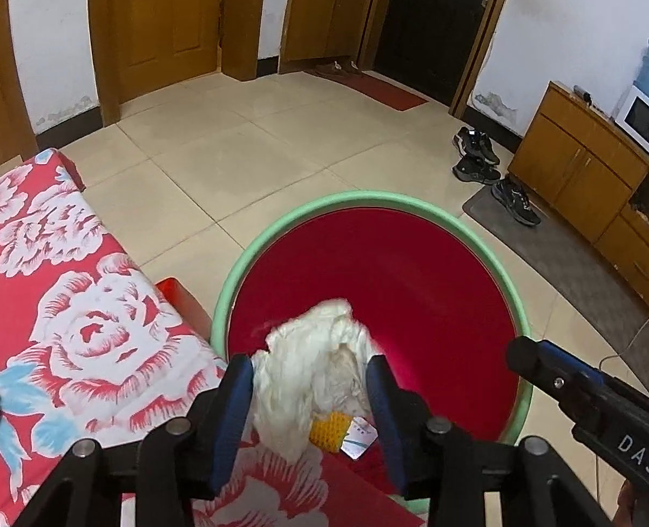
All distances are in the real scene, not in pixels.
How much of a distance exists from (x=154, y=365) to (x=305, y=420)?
0.274 ft

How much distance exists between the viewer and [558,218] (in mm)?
1341

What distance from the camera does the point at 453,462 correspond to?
0.199ft

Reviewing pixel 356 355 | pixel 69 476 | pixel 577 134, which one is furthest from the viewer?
pixel 577 134

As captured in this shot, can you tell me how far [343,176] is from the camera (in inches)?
48.52

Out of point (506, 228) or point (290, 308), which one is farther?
point (506, 228)

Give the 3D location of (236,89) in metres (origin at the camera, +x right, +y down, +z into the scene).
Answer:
(-0.490, -0.994, 1.661)

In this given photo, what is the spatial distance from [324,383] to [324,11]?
7.738ft

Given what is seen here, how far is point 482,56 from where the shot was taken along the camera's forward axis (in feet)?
5.300

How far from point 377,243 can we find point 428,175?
1.174 metres

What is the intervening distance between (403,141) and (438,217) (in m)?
1.406

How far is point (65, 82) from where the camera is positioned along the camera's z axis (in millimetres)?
962

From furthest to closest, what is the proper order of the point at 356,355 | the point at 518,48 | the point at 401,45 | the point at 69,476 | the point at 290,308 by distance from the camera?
the point at 401,45, the point at 518,48, the point at 290,308, the point at 356,355, the point at 69,476

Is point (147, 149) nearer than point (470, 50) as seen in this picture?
Yes

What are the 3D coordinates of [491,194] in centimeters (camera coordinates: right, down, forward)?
(75.8, -32.1, 135.5)

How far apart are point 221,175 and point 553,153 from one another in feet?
4.734

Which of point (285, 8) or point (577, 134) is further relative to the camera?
point (285, 8)

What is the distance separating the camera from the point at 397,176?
1303mm

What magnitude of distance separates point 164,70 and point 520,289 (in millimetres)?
2091

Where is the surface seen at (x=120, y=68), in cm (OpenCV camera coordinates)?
(-107.0, -106.0, 129.7)

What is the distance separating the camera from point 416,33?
192.4 cm

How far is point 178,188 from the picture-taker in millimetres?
1054

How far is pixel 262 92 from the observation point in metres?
1.677
